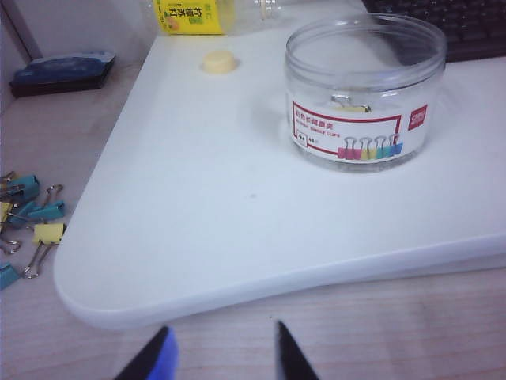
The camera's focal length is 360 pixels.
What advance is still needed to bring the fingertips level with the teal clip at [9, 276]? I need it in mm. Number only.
136

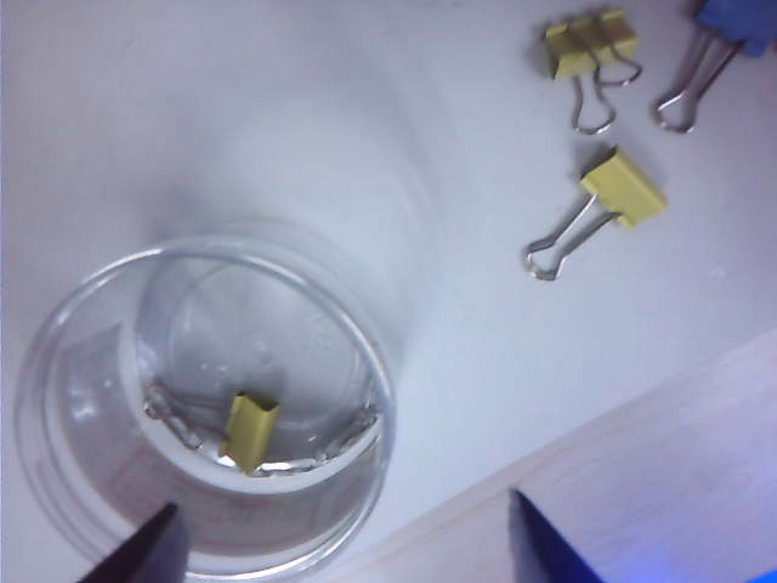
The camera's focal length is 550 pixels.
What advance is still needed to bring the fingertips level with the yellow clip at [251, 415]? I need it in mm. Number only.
90

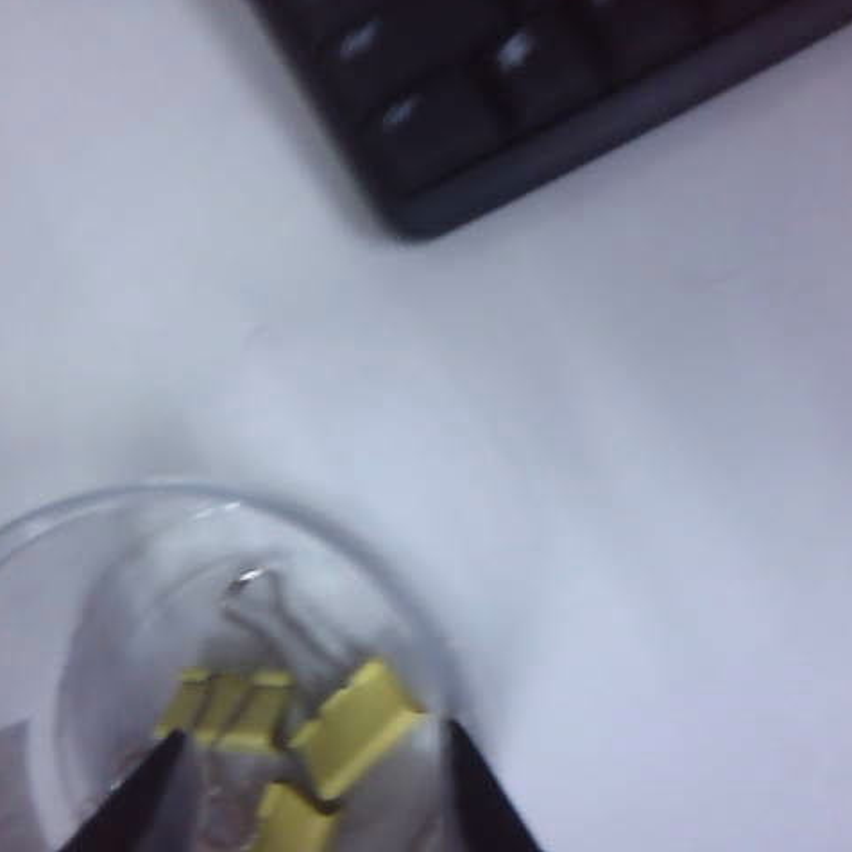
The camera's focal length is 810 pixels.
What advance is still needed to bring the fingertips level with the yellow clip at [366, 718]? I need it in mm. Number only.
46

